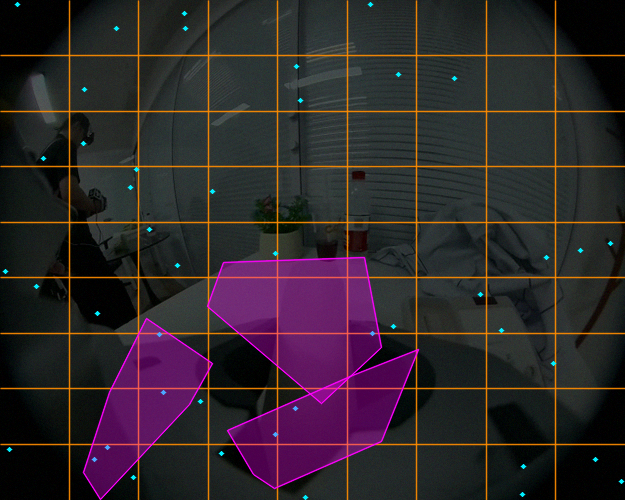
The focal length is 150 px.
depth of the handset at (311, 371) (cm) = 8.0
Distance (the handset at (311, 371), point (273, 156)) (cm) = 56.2
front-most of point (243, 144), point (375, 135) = point (375, 135)
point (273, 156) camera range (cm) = 45.5
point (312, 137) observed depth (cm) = 39.1
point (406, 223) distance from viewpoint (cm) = 36.6
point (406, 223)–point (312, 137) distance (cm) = 37.7
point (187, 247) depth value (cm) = 100.4
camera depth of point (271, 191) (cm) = 50.5
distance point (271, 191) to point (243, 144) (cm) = 24.8
